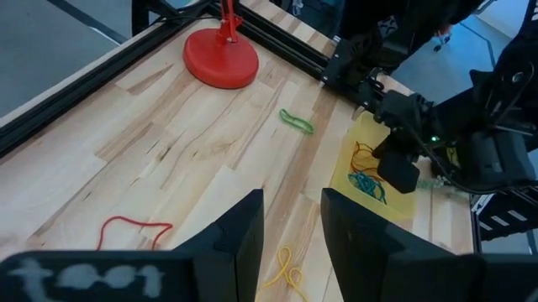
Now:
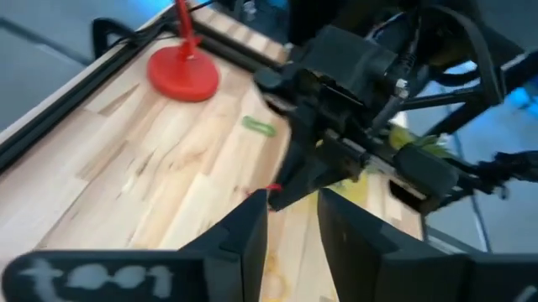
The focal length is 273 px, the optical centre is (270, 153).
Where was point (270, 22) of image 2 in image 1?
[318, 17]
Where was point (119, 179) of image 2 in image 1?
[139, 162]
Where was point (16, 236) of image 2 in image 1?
[25, 211]
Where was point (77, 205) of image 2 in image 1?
[92, 185]
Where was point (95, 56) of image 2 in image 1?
[132, 33]
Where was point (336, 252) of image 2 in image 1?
on the gripper
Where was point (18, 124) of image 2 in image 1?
[46, 94]
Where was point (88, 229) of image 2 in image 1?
[99, 212]
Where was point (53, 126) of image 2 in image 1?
[80, 99]
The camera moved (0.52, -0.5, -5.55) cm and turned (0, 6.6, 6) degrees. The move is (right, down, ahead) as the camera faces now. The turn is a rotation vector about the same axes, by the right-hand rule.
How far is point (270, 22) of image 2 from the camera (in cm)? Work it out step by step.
Match in image 1: (318, 17)
Lens distortion: small
With the camera's turn undone = (318, 17) rotated by (0, -6.6, -6) degrees = (272, 16)
Shift in y = 16 − 22 = -6 px, too small to triangulate
Depth ≈ 223.8 cm
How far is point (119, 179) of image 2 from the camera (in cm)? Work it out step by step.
Match in image 1: (139, 162)
Lens distortion: small
With the camera's turn undone = (139, 162) rotated by (0, -6.6, -6) degrees = (100, 179)
Shift in x = 100 − 119 = -19 px
Pixels from centre = 100 − 270 = -170 px
Depth = (focal length × move right − pixels from centre × move ahead) / shift = (273 × 0.52 − (-170) × (-5.55)) / (-19) = (141.96 − 943.5) / (-19) = -801.54 / (-19) = 42.2 cm
